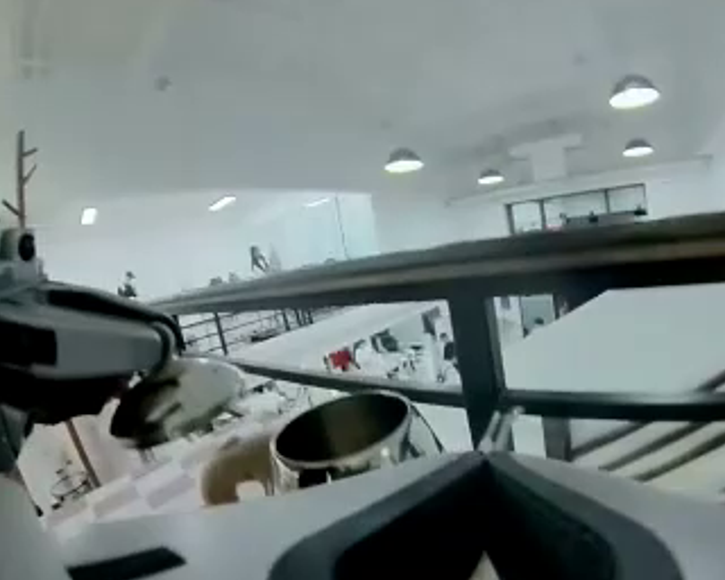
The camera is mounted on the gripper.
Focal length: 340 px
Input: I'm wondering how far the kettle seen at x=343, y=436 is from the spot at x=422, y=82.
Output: The estimated distance from the kettle seen at x=343, y=436 to the spot at x=422, y=82 is 496.2 cm.
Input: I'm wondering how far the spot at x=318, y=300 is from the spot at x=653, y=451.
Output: The estimated distance from the spot at x=318, y=300 to the spot at x=653, y=451 is 199.2 cm.
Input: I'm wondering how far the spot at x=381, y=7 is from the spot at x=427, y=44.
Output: The estimated distance from the spot at x=381, y=7 to the spot at x=427, y=44 is 75.8 cm.
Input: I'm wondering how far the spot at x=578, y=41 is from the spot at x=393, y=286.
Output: The estimated distance from the spot at x=578, y=41 to the spot at x=393, y=286 is 447.0 cm.
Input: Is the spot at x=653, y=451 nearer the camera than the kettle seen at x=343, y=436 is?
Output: No
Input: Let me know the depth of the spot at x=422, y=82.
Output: The spot at x=422, y=82 lies at roughly 422.8 cm from the camera.
